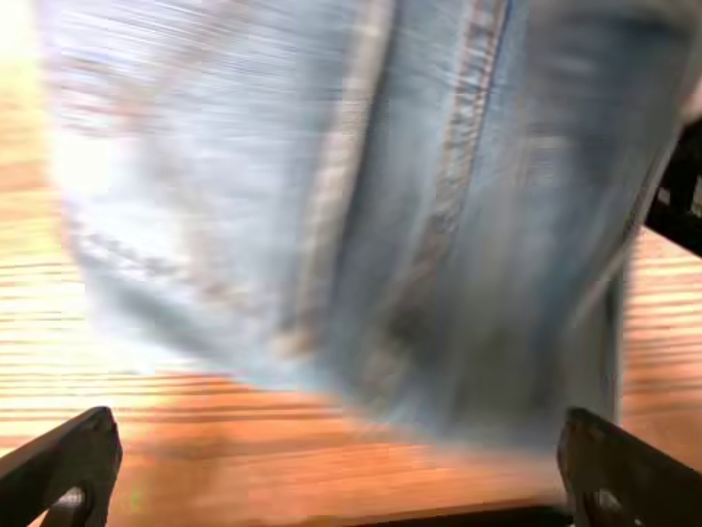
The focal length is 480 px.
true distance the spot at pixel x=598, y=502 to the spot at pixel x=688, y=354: 28.3 centimetres
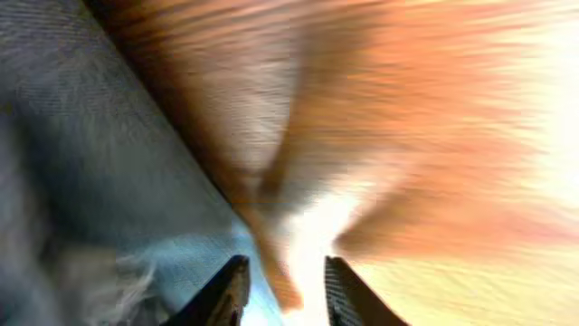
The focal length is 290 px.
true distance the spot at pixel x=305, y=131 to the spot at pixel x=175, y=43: 3.4 centimetres
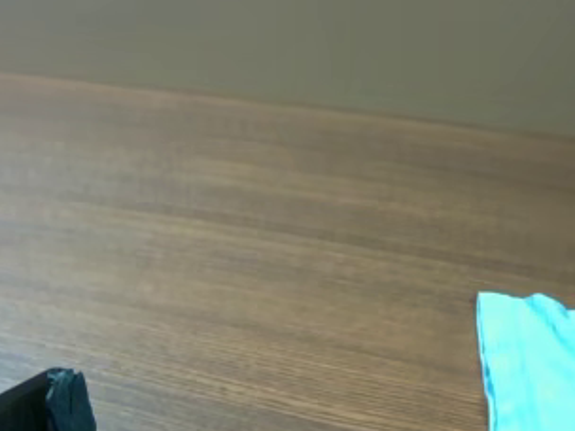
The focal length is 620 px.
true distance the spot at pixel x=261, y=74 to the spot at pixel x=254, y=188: 18.3 centimetres
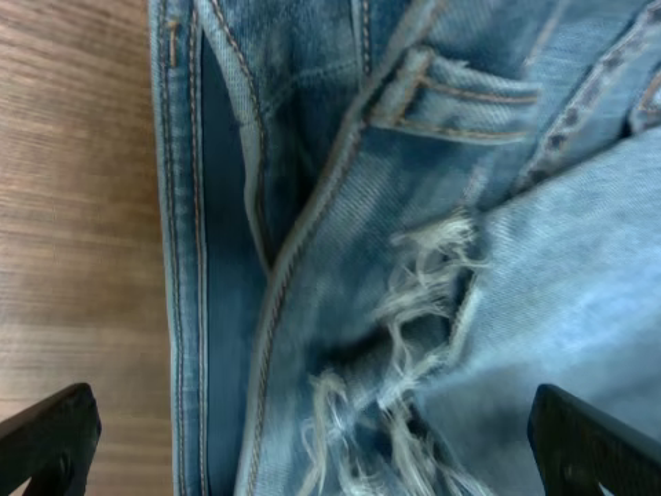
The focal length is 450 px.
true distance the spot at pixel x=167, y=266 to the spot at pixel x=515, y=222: 10.3 centimetres
